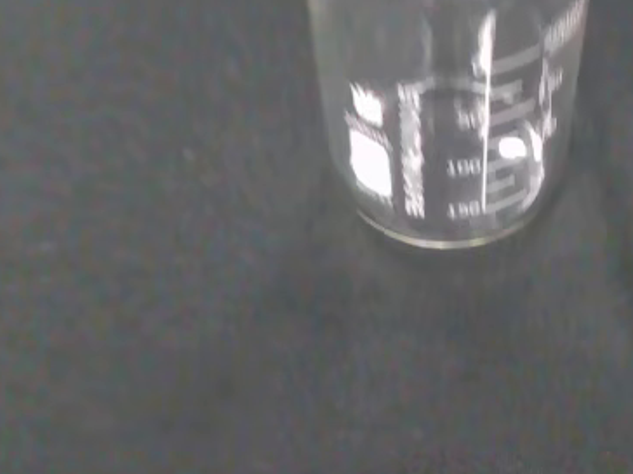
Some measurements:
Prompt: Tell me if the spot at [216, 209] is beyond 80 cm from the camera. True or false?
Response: False.

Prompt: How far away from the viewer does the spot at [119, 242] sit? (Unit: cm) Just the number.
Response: 29.8

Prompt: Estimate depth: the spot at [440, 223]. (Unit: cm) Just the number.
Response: 27.9

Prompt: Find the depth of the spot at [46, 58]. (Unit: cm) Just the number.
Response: 34.2

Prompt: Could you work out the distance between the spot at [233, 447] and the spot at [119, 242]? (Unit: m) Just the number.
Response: 0.071

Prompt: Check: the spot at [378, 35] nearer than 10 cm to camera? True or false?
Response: False.

